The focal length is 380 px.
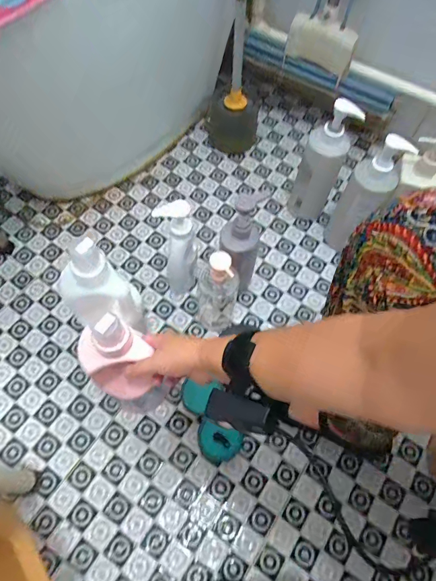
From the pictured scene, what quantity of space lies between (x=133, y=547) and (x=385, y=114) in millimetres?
954

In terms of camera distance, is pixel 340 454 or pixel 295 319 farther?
pixel 295 319

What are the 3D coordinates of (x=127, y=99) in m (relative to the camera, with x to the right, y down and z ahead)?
(-0.209, -0.440, 0.883)

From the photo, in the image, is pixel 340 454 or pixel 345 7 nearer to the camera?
pixel 340 454

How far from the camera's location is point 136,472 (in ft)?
1.987

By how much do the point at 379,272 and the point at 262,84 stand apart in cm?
81.2

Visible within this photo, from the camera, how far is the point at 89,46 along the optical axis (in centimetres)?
79.3

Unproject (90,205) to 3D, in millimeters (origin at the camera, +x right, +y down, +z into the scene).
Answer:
(-281, -187, 843)

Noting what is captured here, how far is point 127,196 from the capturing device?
854mm

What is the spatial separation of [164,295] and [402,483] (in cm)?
51.5

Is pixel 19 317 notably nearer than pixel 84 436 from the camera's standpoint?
No

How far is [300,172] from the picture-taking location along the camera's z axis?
2.696 ft

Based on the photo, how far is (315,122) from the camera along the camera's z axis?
998mm

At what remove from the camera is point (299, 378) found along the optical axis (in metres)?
0.334

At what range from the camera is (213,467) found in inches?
24.13

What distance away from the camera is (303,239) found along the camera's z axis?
32.51 inches

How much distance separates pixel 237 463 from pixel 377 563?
0.798 ft

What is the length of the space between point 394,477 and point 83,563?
1.602 feet

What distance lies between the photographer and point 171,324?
2.370 feet

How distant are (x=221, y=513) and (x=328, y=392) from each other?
373 millimetres

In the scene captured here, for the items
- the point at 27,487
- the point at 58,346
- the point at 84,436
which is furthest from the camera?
the point at 58,346

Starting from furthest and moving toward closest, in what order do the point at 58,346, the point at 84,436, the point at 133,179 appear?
1. the point at 133,179
2. the point at 58,346
3. the point at 84,436

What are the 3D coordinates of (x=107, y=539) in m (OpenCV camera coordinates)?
(-0.163, 0.367, 0.565)
